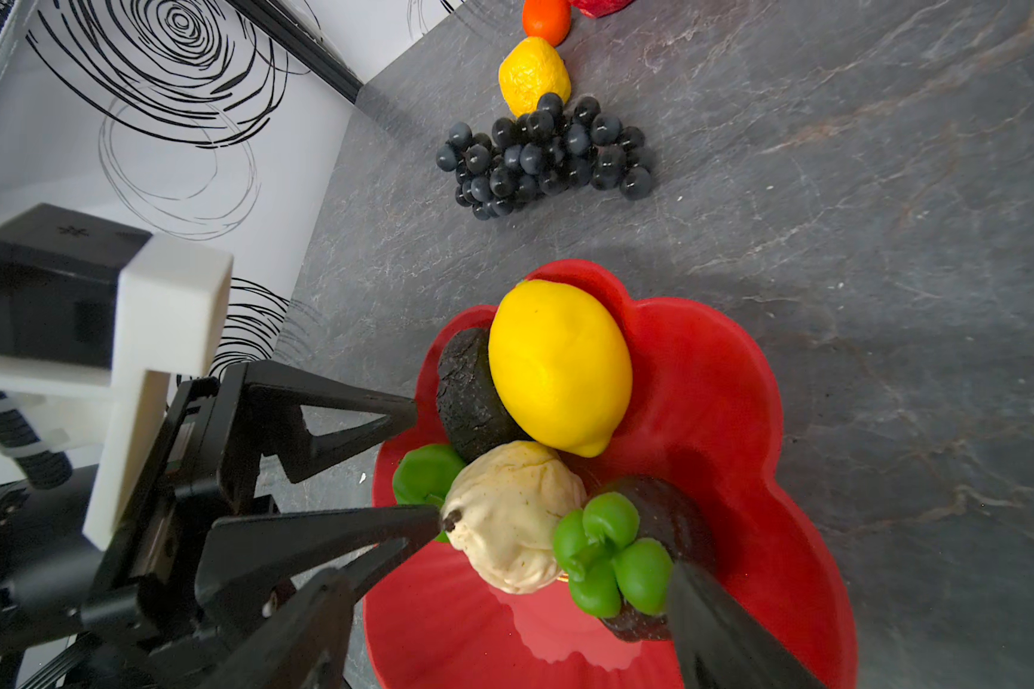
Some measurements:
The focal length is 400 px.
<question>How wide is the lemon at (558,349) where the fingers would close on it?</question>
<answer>74 mm</answer>
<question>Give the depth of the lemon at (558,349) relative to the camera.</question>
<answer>183 mm</answer>
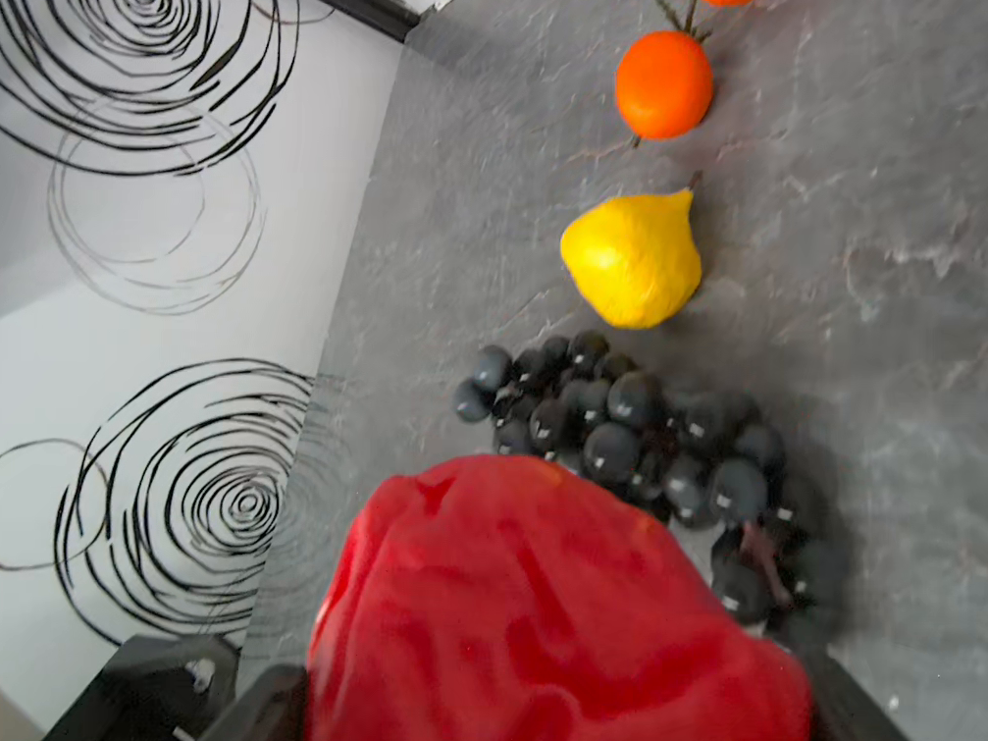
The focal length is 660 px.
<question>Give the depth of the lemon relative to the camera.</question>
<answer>251 mm</answer>
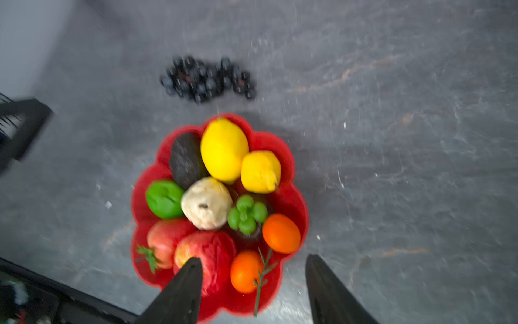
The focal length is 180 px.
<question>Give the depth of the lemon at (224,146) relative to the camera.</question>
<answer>239 mm</answer>
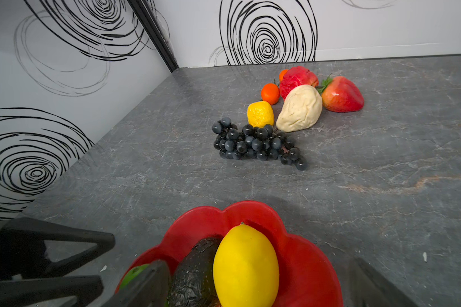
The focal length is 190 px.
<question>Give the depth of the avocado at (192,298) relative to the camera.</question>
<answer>189 mm</answer>
